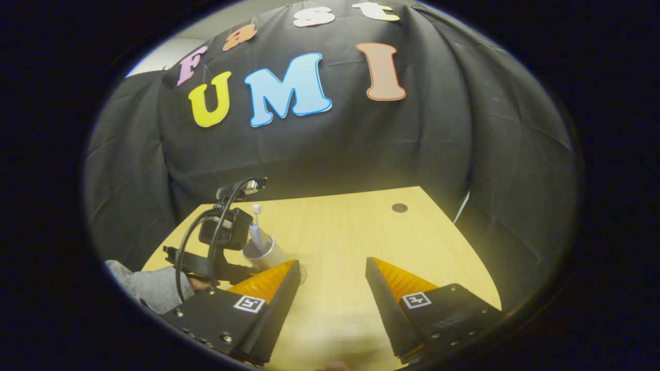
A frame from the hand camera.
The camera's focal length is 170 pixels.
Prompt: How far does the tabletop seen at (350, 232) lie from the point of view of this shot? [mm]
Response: 456 mm

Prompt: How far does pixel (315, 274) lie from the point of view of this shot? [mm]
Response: 326 mm

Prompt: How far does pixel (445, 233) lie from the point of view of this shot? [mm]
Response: 373 mm

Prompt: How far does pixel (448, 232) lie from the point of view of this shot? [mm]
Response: 373 mm

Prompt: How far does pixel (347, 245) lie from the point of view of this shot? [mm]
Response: 409 mm

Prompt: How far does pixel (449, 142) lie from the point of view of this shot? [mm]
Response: 520 mm

